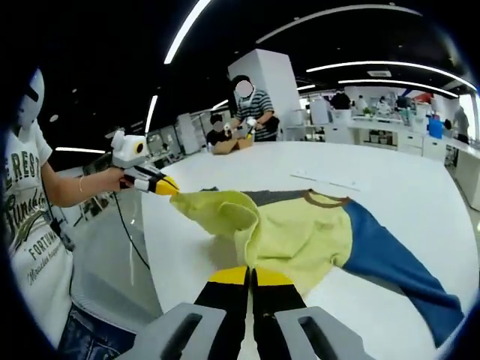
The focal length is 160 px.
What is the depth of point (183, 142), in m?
5.534
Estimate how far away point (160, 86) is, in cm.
302.3
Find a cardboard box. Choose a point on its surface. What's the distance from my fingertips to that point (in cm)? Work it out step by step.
Where the fingertips would meet: pixel (260, 257), depth ≈ 12.8 cm
Cardboard box: pixel (223, 148), depth ≈ 137.5 cm
Ahead = object depth - fingertip depth = 137.5 - 12.8 = 124.7 cm
Right of the fingertips ≈ -22.3 cm
Down from the fingertips ≈ -45.3 cm
Total distance = √(ahead² + right² + down²) = √(124.7² + (-22.3)² + (-45.3)²) = 134.5 cm
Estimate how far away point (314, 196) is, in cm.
43.2
